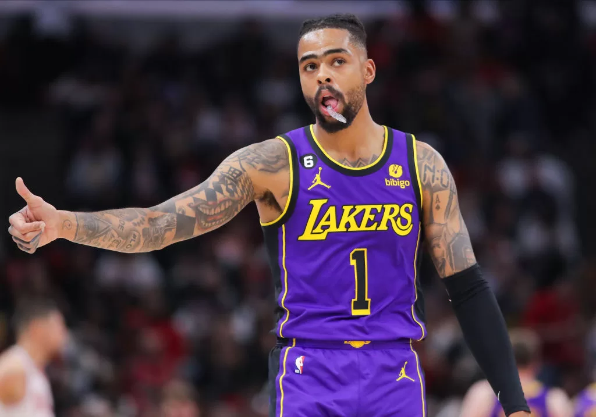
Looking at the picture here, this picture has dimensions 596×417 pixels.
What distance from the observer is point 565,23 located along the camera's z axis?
2772 cm

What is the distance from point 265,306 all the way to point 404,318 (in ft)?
45.7

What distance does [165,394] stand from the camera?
62.1 ft

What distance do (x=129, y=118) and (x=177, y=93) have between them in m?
1.58

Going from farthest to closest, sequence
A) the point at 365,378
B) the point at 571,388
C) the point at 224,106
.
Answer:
the point at 224,106 > the point at 571,388 > the point at 365,378

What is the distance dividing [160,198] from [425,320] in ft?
50.6

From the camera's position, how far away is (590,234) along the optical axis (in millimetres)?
27422

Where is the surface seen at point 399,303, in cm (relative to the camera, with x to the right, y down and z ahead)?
(46, 43, 787)

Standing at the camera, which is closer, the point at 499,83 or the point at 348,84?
the point at 348,84

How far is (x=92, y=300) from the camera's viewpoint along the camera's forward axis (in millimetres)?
21922

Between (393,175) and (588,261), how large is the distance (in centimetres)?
1786

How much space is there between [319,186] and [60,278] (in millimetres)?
14990

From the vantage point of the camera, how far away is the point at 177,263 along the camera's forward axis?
2322 cm

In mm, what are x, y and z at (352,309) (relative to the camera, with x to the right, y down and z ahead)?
(243, 450, 7695)

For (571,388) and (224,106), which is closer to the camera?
(571,388)

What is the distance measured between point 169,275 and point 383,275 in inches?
608

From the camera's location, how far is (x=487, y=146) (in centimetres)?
2670

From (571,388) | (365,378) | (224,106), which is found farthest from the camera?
(224,106)

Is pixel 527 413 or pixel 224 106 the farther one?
pixel 224 106

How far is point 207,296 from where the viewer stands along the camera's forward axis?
22031 millimetres

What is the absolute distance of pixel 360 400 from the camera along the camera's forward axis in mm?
7461

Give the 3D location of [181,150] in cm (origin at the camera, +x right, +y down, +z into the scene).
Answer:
(-163, -82, 2422)

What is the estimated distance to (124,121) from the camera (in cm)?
2436
